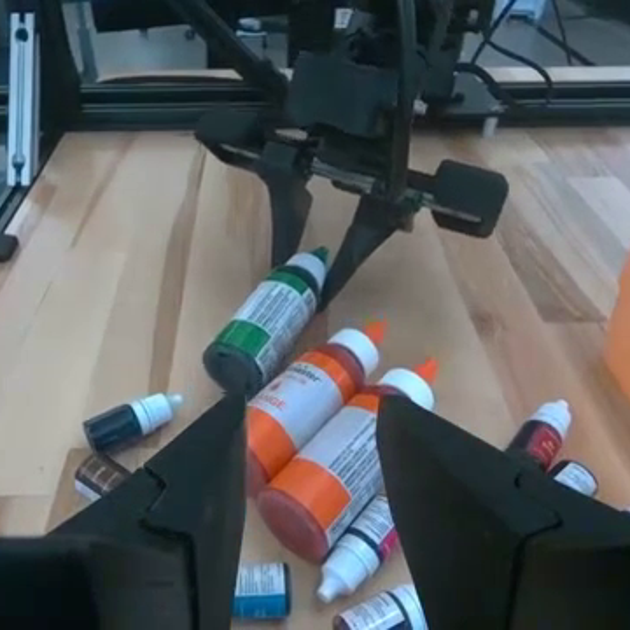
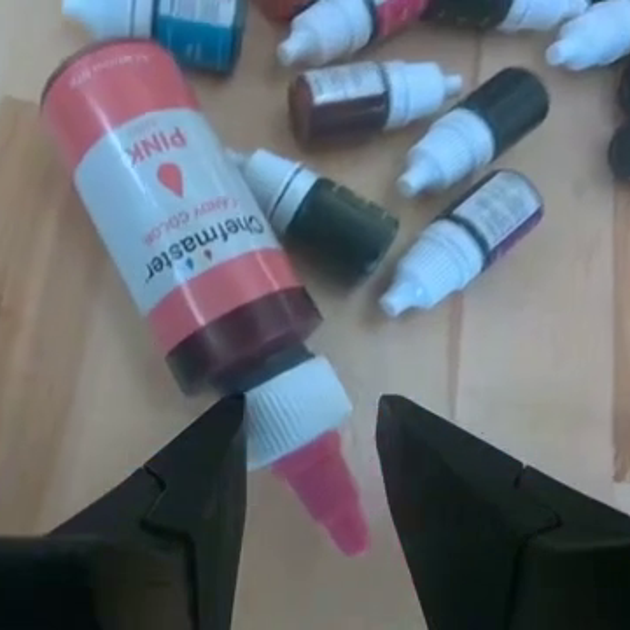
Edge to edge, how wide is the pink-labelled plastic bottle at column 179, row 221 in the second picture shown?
Probably around 32 mm.
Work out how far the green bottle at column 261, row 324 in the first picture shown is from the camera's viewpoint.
Approximately 293 mm.
